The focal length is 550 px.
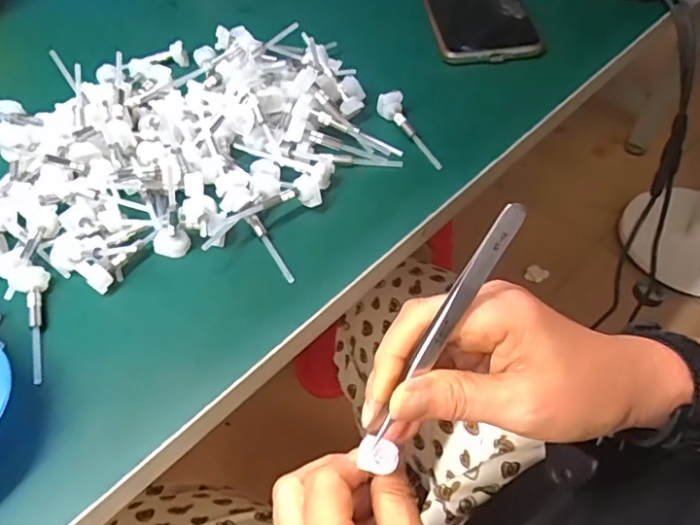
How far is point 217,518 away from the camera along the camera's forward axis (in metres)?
0.48

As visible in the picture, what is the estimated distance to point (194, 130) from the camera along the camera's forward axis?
0.35 m

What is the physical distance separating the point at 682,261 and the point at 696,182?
533 mm

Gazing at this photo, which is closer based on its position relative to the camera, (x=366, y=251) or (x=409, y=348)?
(x=409, y=348)

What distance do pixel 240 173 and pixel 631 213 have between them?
3.480 feet

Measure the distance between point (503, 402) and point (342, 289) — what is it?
0.345 ft

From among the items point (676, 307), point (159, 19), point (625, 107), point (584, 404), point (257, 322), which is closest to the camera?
point (584, 404)

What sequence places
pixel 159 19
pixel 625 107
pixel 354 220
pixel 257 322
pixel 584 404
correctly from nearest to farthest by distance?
1. pixel 584 404
2. pixel 257 322
3. pixel 354 220
4. pixel 159 19
5. pixel 625 107

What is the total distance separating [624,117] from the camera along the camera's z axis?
4.163 ft

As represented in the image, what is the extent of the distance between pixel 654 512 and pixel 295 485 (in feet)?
0.66

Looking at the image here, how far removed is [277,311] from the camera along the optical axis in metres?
0.29

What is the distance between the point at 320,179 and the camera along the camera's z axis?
0.33 meters

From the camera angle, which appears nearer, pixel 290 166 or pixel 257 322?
pixel 257 322

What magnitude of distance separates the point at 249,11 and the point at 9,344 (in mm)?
346

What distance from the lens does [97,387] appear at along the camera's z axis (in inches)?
10.77

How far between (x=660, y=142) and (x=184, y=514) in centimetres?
131.1

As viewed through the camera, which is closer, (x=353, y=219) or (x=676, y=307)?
(x=353, y=219)

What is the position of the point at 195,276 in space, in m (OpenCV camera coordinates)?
(-0.087, 0.008, 0.307)

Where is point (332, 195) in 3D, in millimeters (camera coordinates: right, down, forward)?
(-11, -41, 338)

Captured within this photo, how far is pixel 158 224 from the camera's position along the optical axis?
0.31 m

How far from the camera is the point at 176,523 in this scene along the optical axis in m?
0.47

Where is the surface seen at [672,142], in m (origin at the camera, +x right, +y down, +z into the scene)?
(0.280, -0.104, 0.479)

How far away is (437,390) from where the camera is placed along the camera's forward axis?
237mm
